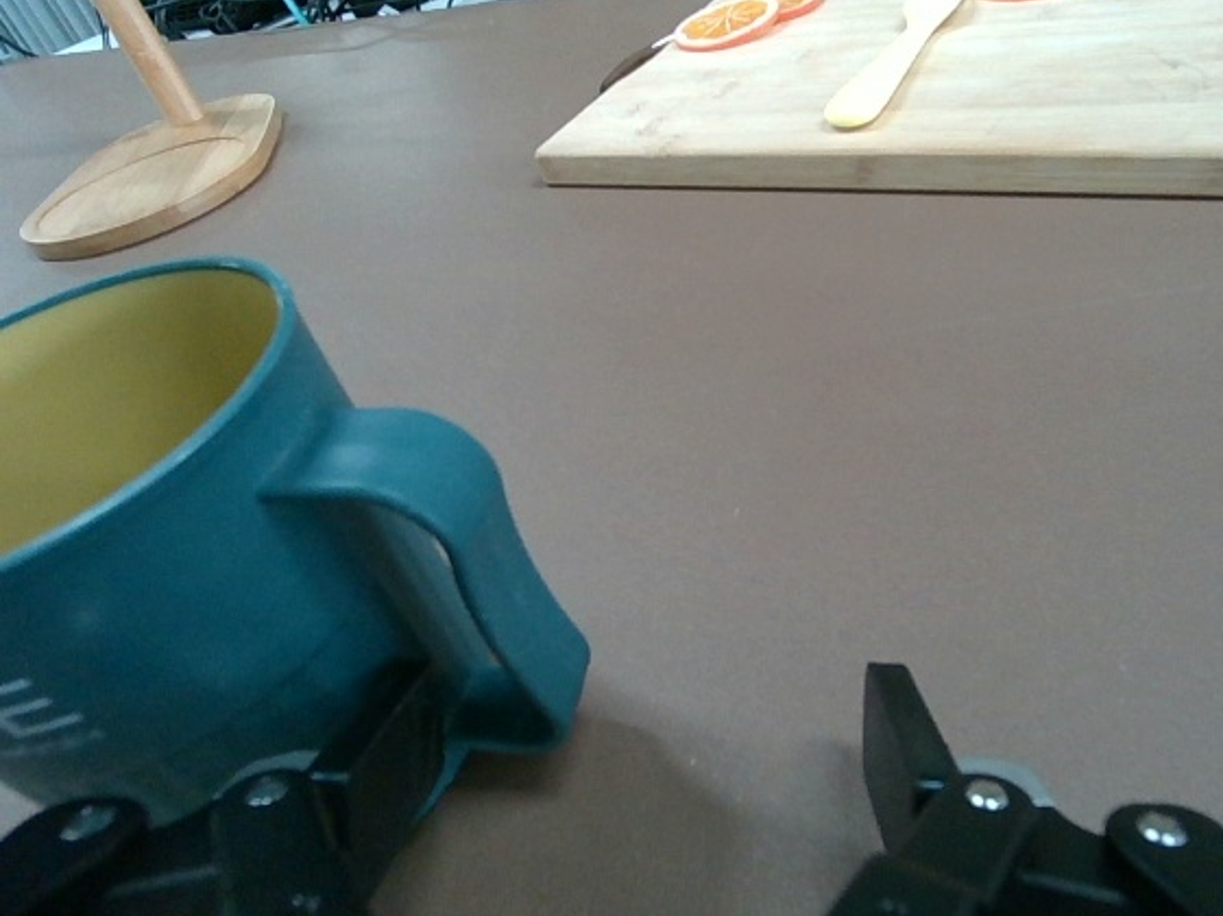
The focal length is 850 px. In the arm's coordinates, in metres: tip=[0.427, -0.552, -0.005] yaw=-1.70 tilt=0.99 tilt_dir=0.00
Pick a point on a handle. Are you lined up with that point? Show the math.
Handle: at (400, 459)
Going straight down, the gripper lands at: (660, 740)
Offset right in the image ≈ -0.017 m
Offset up in the image ≈ 0.001 m
Image right, in the arm's axes = (cos(yaw), sin(yaw)) = (cos(-1.70), sin(-1.70)) = (-0.129, -0.992)
Image up, in the arm's axes = (-sin(yaw), cos(yaw)) = (0.992, -0.129)
Move = offset right × image right + offset up × image up = -0.017 × (-0.129, -0.992) + 0.001 × (0.992, -0.129) = (0.003, 0.017) m
Target = tip + move = (0.427, -0.552) + (0.003, 0.017) = (0.430, -0.535) m
Distance to move = √(0.003² + 0.017²) = 0.017 m
Lined up (within 0.02 m)? 0.017 < 0.02, so yes
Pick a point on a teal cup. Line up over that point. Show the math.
Teal cup: at (234, 544)
Going straight down, the gripper lands at: (660, 740)
Offset right in the image ≈ -0.040 m
Offset up in the image ≈ -0.010 m (measured parallel to the ground, though from here the point appears above the landing spot)
Image right, in the arm's axes = (cos(yaw), sin(yaw)) = (cos(-1.70), sin(-1.70)) = (-0.129, -0.992)
Image up, in the arm's axes = (-sin(yaw), cos(yaw)) = (0.992, -0.129)
Move = offset right × image right + offset up × image up = -0.040 × (-0.129, -0.992) + (-0.010) × (0.992, -0.129) = (-0.005, 0.041) m
Target = tip + move = (0.427, -0.552) + (-0.005, 0.041) = (0.422, -0.511) m
Distance to move = √((-0.005)² + 0.041²) = 0.041 m
Lined up before the move (within 0.02 m)? 0.041 ≥ 0.02, so no
